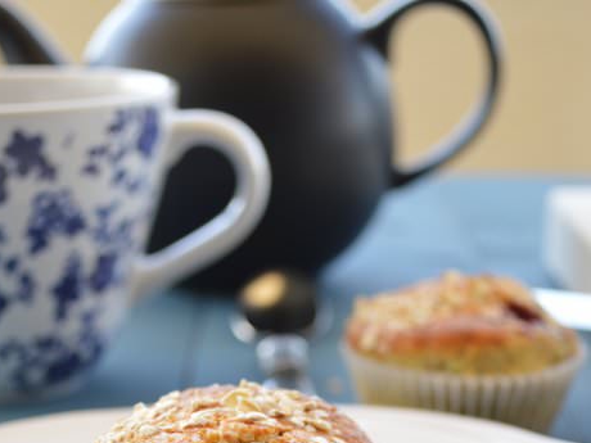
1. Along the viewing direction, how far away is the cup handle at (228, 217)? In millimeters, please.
Maybe 526 mm.
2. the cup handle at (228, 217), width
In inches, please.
Close to 1.3 in.
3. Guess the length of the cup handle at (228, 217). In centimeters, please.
Probably 5.3 cm.
